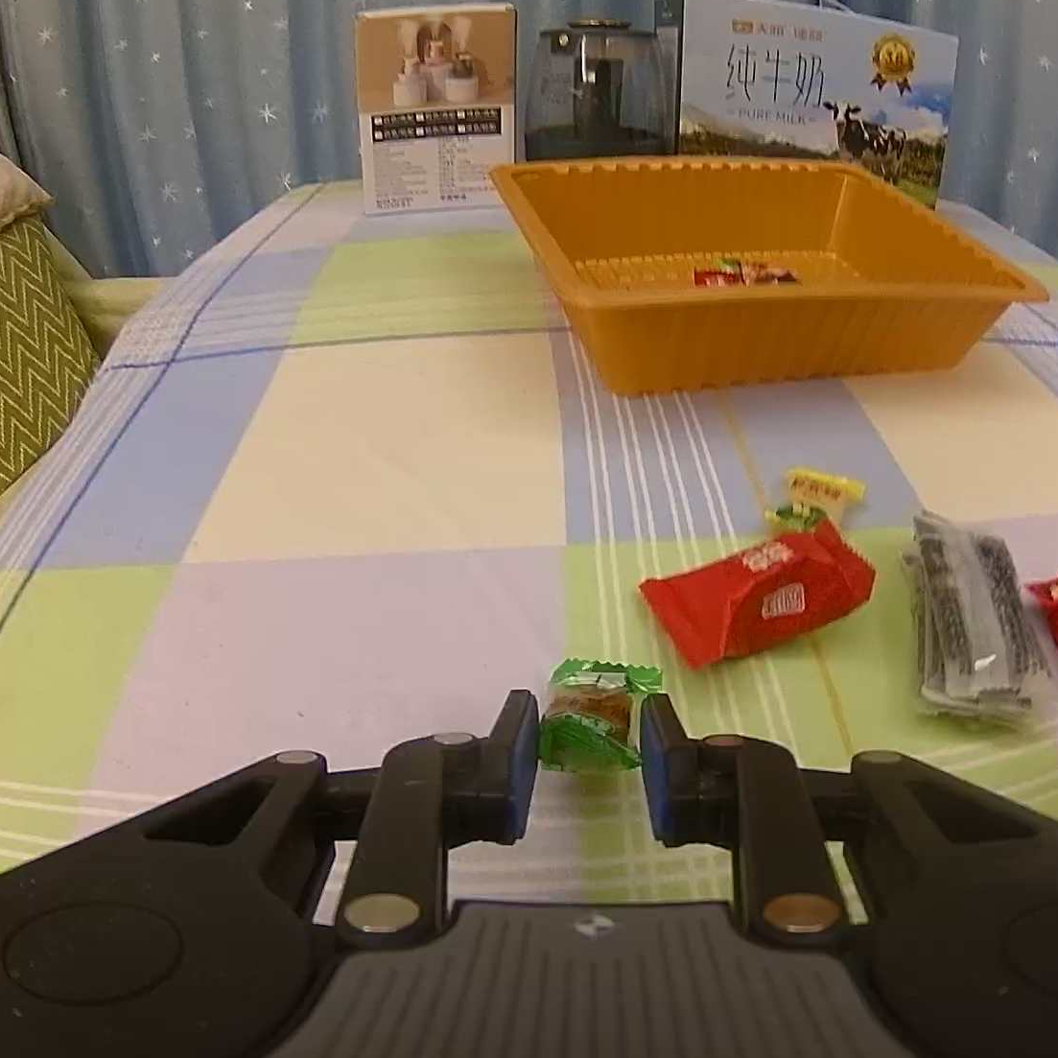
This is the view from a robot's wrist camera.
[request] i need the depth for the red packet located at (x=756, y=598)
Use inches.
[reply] 8.0 inches
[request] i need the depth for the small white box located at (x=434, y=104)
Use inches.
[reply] 19.9 inches
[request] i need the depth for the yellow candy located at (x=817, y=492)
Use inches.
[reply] 10.1 inches
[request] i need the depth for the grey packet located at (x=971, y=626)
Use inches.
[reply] 7.7 inches
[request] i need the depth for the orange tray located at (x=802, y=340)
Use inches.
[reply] 12.4 inches
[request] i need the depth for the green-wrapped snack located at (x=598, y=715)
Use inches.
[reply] 6.2 inches
